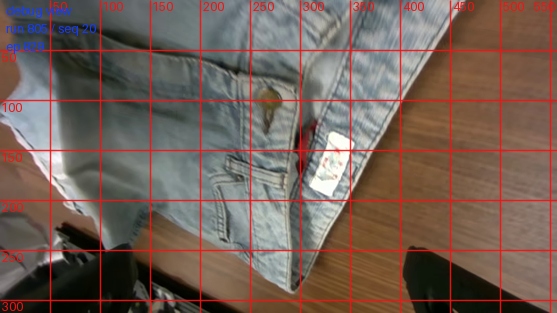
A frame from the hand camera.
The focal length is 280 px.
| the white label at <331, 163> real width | 1.9 cm |
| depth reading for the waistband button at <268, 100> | 18.9 cm |
